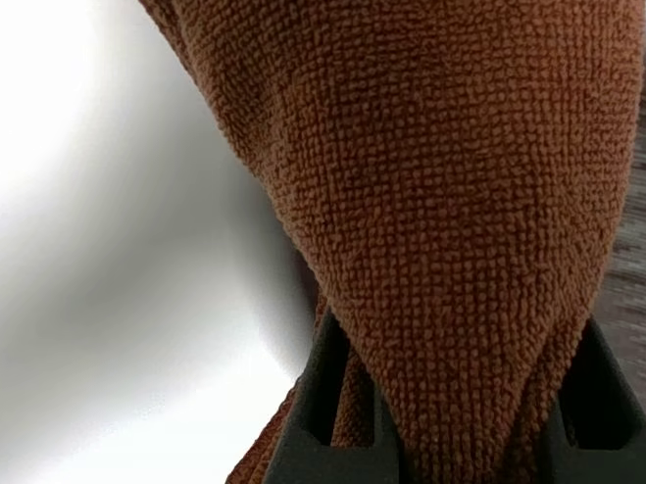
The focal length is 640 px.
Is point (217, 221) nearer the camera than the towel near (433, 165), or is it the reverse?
towel near (433, 165)

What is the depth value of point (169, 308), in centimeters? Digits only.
29.7

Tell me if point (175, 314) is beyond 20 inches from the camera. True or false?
false

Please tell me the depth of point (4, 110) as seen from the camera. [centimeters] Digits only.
28.0

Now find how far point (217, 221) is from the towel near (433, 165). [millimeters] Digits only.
237

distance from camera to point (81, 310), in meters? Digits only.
0.283

